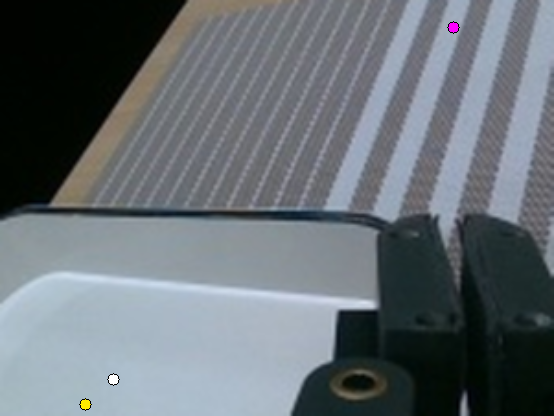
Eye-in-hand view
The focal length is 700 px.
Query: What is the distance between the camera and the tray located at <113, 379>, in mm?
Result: ~168 mm
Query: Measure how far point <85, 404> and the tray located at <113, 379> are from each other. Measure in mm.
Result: ~8 mm
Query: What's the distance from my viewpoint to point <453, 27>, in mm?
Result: ~299 mm
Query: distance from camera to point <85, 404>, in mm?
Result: ~167 mm
